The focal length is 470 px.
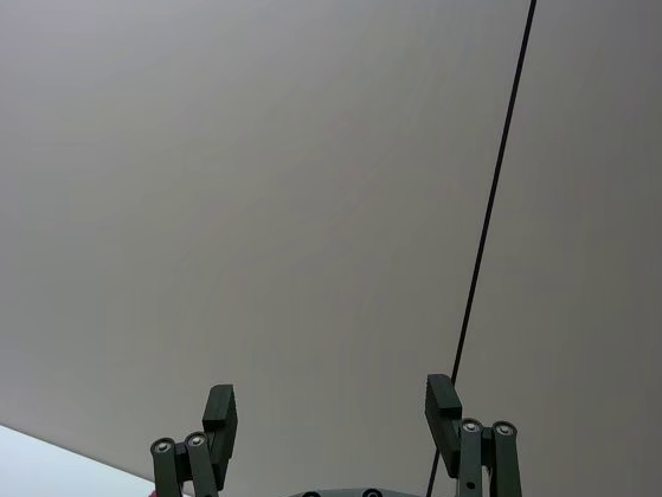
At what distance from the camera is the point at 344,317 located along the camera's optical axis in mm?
443

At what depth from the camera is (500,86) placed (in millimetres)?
381

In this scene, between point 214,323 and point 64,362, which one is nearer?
point 214,323

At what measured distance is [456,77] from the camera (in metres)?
0.391

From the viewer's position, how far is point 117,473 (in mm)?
511

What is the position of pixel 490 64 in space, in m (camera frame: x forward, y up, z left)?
(0.382, 0.150, -0.130)

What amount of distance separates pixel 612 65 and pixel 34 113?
57.4 cm

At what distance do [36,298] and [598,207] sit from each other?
606 millimetres

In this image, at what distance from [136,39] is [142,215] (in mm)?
182

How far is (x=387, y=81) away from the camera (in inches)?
16.07

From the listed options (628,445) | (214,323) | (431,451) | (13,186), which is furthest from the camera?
(13,186)

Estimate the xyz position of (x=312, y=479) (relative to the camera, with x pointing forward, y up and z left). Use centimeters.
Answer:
(47.2, -23.8, 1.9)

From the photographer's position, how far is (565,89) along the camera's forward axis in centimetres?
36.5

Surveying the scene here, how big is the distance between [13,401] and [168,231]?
33.8cm

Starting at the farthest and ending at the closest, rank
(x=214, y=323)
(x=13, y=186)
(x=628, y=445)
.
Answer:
(x=13, y=186), (x=214, y=323), (x=628, y=445)

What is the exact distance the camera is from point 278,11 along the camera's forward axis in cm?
43.1

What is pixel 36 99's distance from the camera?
52.0 centimetres

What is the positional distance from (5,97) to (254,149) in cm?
32.5

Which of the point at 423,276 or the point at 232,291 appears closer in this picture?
the point at 423,276

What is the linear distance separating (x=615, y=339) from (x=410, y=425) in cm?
19.0

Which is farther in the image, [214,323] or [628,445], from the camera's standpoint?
[214,323]

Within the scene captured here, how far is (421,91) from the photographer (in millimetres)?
401

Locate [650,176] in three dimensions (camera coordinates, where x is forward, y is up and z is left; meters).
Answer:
(0.350, 0.053, -0.238)
